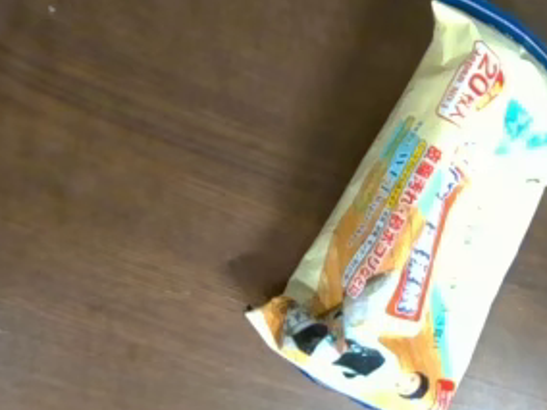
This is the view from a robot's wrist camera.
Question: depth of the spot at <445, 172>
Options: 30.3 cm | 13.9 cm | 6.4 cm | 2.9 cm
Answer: 30.3 cm

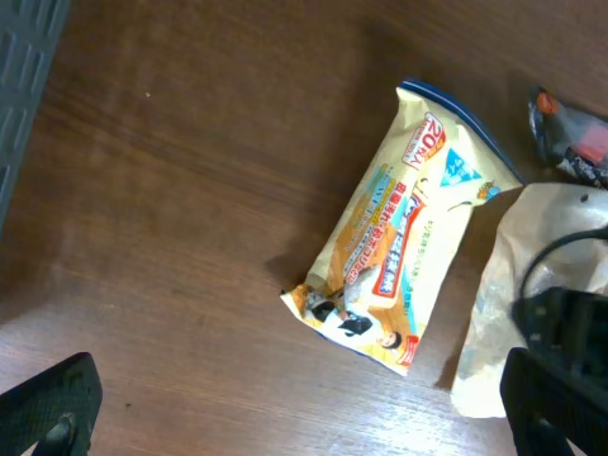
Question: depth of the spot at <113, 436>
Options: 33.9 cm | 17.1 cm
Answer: 33.9 cm

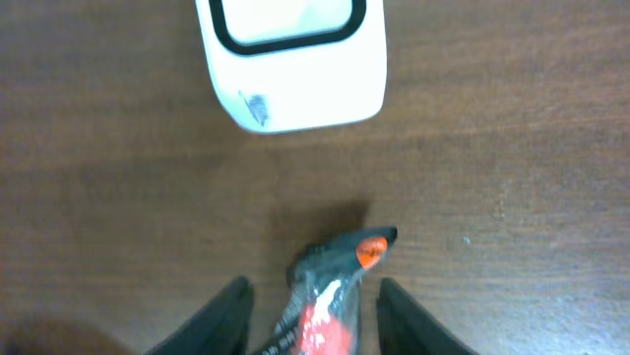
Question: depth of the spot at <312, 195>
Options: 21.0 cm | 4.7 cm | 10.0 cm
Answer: 21.0 cm

